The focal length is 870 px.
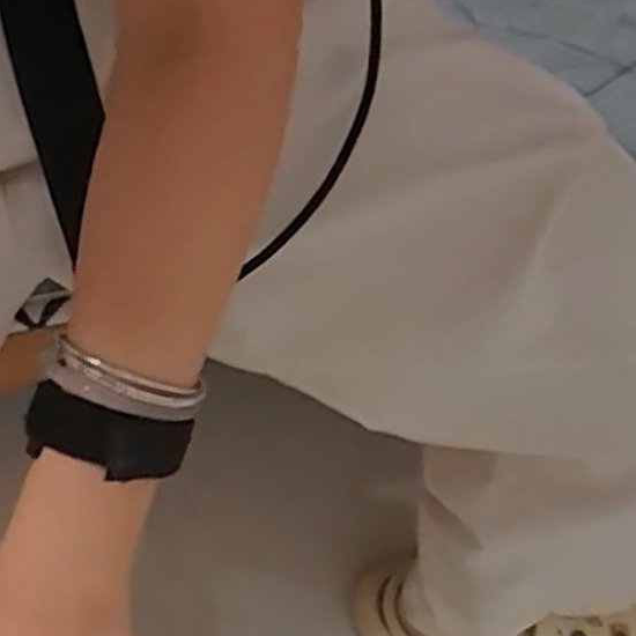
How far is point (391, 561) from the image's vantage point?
2.511 feet

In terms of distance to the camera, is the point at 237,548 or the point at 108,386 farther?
the point at 237,548

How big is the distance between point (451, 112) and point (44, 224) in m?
0.200

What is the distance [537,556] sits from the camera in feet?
1.729

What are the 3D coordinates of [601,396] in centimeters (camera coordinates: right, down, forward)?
(13.0, 3.5, 41.1)

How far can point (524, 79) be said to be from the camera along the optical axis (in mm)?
422

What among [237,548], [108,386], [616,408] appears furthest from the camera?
[237,548]

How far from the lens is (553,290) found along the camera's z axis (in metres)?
0.403

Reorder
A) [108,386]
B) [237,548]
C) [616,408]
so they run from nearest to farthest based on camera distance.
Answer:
[108,386]
[616,408]
[237,548]

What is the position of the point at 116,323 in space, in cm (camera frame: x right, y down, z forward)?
(-7.0, 0.2, 29.7)

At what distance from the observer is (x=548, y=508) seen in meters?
0.505

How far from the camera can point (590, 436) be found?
0.421m

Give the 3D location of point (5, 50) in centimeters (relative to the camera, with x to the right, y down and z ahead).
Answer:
(-12.7, -10.9, 33.8)

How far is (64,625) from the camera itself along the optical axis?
32.2 cm

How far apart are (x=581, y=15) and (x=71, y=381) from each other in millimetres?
397

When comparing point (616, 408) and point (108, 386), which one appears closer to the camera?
point (108, 386)

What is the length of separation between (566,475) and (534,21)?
27.0 centimetres

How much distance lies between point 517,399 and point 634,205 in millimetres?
106

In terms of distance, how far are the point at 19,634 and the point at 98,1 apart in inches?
9.62

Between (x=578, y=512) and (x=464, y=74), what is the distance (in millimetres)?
245

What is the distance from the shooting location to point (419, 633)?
72.2 centimetres

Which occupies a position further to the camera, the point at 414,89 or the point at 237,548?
the point at 237,548

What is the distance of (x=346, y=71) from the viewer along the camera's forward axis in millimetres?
410
